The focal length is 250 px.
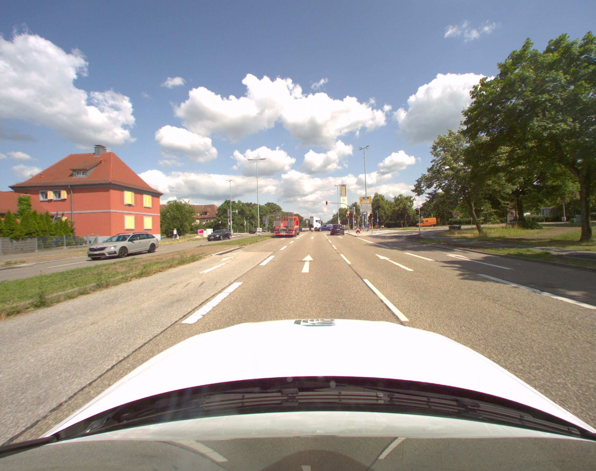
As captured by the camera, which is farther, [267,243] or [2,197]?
[2,197]

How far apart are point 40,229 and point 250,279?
2451 cm

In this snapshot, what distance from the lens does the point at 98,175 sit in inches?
1105

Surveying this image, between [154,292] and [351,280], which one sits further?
[351,280]

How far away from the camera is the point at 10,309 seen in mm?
4801

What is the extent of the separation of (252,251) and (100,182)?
71.7 ft

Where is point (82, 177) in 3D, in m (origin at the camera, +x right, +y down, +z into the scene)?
(-23.25, -6.30, 28.13)

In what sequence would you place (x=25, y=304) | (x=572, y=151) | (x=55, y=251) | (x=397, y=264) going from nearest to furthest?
(x=25, y=304)
(x=397, y=264)
(x=572, y=151)
(x=55, y=251)

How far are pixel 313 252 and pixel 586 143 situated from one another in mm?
13780

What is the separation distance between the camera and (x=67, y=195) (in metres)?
27.2

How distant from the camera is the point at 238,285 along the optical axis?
6606 mm

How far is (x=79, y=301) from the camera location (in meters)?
5.65

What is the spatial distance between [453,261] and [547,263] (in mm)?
2928

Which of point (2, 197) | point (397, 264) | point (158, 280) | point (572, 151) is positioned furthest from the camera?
point (2, 197)

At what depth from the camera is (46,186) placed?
26988 mm

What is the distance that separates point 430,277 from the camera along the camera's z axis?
22.8 feet

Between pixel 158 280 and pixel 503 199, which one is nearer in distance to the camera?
pixel 158 280

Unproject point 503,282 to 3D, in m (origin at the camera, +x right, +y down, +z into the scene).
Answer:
(5.39, 1.20, 6.29)

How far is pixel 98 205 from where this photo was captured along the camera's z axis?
88.0 ft

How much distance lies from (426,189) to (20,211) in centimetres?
3944

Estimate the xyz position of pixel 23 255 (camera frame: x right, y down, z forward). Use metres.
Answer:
(-19.44, 1.37, 18.94)

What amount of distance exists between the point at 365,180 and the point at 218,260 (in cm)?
3510

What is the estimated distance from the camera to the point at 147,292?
6.15m
